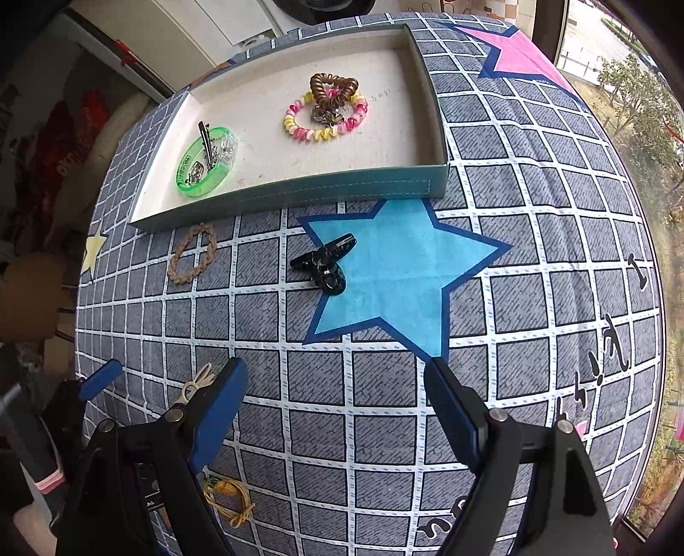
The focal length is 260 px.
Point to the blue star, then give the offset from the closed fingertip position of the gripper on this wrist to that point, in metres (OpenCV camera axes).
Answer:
(398, 274), offset (0.036, -0.047, 0.023)

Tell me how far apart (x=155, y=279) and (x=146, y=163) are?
21.5 centimetres

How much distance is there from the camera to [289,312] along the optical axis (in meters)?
0.169

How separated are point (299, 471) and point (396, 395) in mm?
86

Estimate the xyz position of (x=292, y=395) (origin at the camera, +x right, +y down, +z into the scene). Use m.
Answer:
(-0.027, 0.067, 0.159)

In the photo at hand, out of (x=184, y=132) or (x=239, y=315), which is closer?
(x=239, y=315)

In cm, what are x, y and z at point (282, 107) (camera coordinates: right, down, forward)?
(-5.1, -17.8, 20.5)

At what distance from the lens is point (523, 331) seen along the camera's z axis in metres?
0.124

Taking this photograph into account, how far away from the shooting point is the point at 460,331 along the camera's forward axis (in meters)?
0.136

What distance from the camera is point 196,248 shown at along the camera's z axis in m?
0.206

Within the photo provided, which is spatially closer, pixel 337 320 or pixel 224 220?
pixel 337 320

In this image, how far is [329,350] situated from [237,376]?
0.069 m

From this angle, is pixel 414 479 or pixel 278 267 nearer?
pixel 414 479

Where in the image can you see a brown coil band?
(334, 88)

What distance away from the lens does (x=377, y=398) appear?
14.4cm

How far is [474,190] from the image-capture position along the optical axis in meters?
0.146

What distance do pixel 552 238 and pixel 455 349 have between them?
0.325 feet

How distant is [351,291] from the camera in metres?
0.159

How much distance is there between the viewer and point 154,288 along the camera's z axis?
21.8cm
